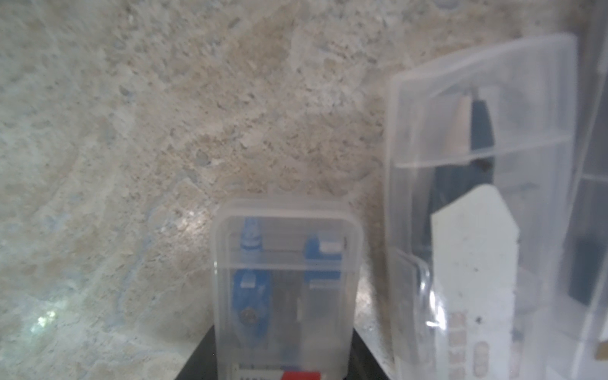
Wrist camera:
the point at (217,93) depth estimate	70 millimeters
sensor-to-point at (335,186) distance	80 millimeters
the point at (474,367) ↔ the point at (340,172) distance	72 millimeters
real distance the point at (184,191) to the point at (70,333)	68 millimeters
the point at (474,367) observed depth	87 millimeters
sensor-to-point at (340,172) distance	79 millimeters
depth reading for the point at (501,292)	80 millimeters
